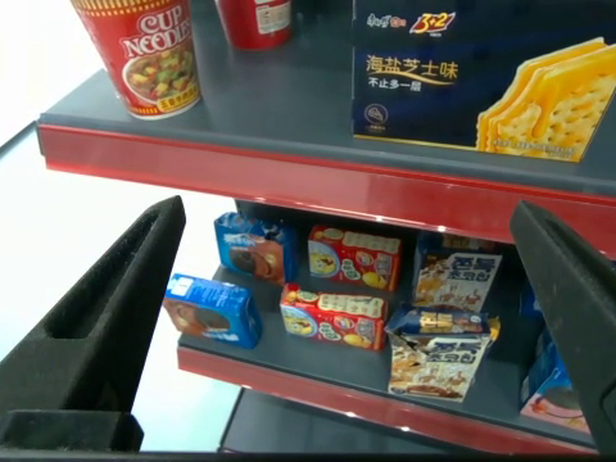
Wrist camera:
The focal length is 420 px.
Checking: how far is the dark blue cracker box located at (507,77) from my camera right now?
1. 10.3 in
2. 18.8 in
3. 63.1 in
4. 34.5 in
1
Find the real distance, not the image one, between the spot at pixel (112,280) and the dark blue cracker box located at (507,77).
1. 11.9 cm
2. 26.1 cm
2
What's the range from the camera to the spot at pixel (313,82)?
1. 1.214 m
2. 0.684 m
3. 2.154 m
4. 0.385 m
4
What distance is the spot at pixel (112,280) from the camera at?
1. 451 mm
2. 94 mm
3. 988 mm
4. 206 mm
2
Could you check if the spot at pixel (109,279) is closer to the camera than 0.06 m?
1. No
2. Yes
1
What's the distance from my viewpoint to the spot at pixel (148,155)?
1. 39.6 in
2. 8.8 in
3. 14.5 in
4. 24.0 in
3
